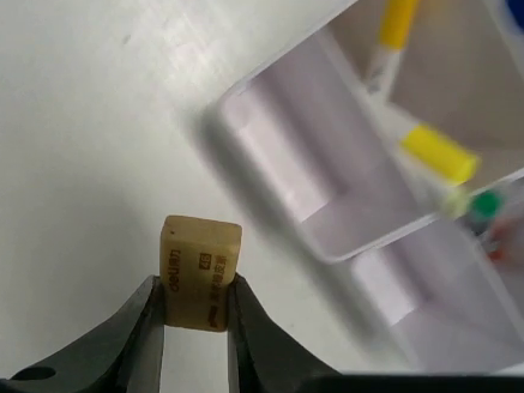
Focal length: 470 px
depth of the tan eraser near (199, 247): 136 mm.
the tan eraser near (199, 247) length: 35 mm.
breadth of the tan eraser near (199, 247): 22 mm.
